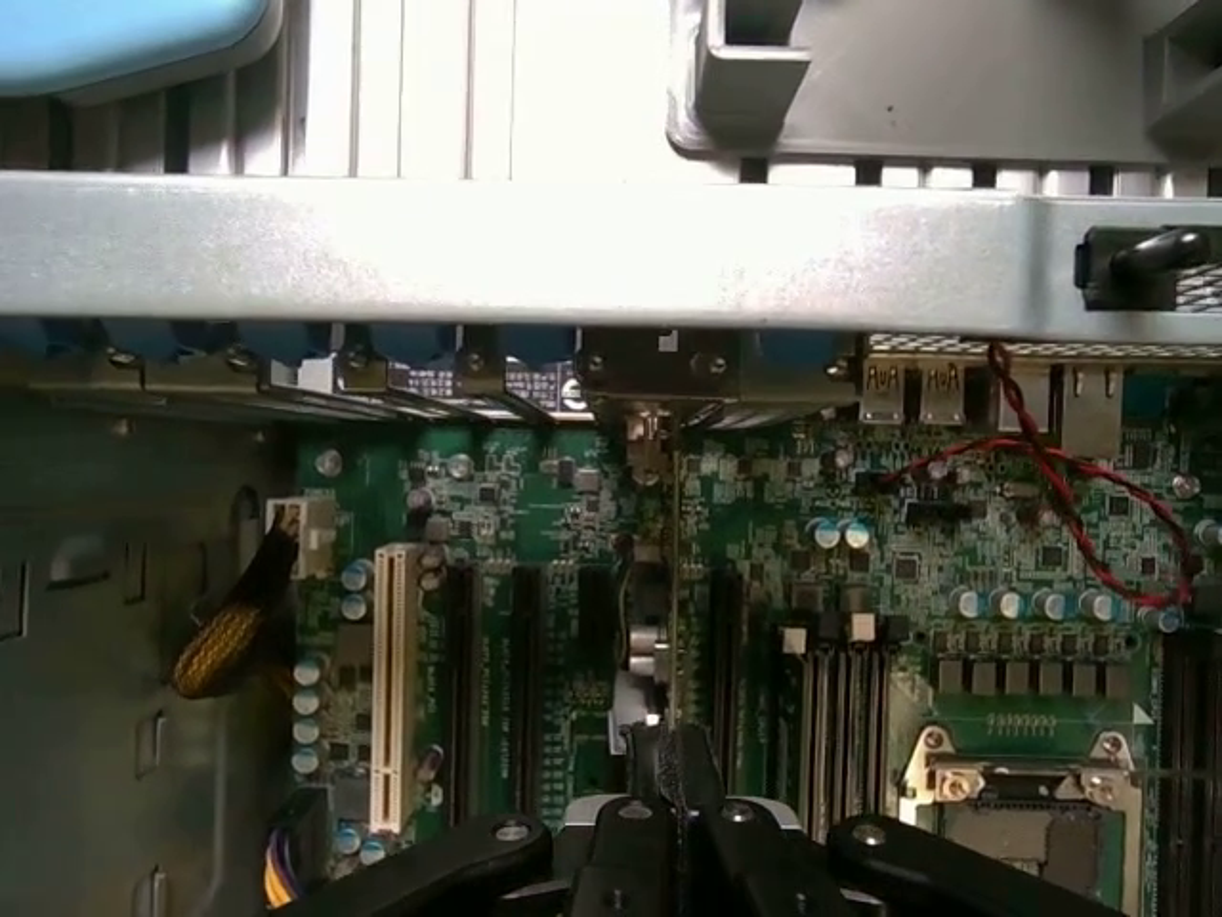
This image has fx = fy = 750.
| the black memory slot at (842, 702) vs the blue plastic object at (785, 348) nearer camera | the blue plastic object |
